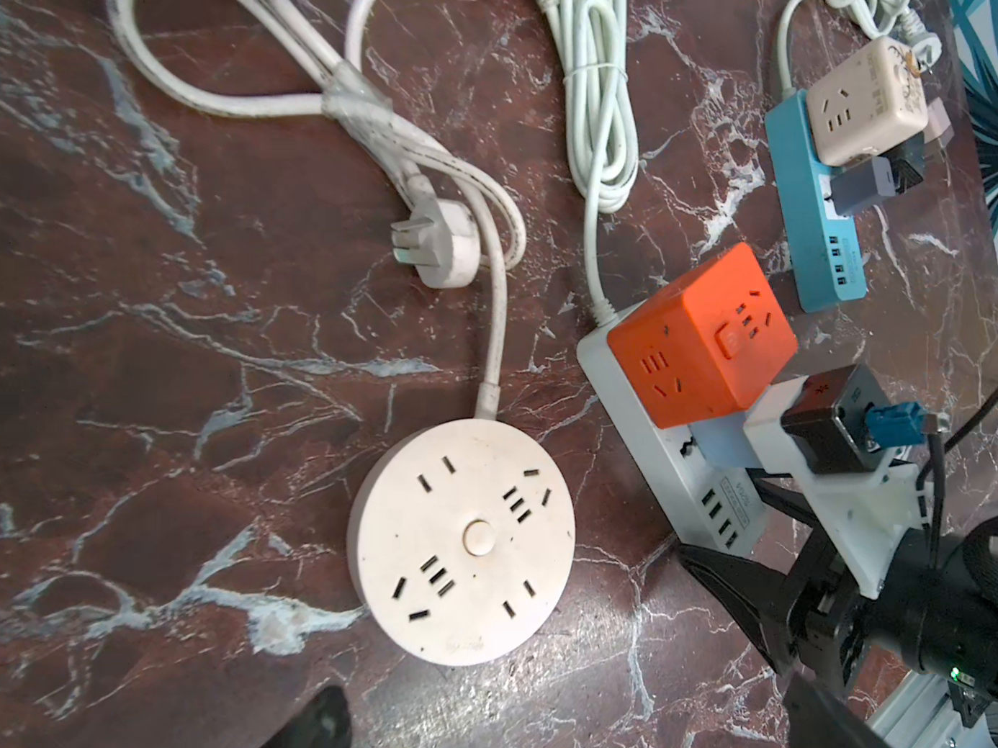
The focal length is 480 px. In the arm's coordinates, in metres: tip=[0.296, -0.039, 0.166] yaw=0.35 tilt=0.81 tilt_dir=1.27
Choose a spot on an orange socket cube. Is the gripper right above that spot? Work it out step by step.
Orange socket cube: pixel (703, 346)
Going straight down, the gripper lands at: (411, 602)
Error right in the picture ≈ 0.108 m
Error up in the picture ≈ 0.102 m
Picture right, in the arm's axes = (cos(yaw), sin(yaw)) = (cos(0.35), sin(0.35)) = (0.939, 0.343)
Picture up, in the arm's axes = (-sin(yaw), cos(yaw)) = (-0.343, 0.939)
Move = error right · picture right + error up · picture up = 0.108 · (0.939, 0.343) + 0.102 · (-0.343, 0.939) = (0.066, 0.133) m
Target = tip + move = (0.296, -0.039) + (0.066, 0.133) = (0.362, 0.094) m
Length of the move = √(0.066² + 0.133²) = 0.148 m
Lined up (within 0.02 m)? 0.148 ≥ 0.02, so no
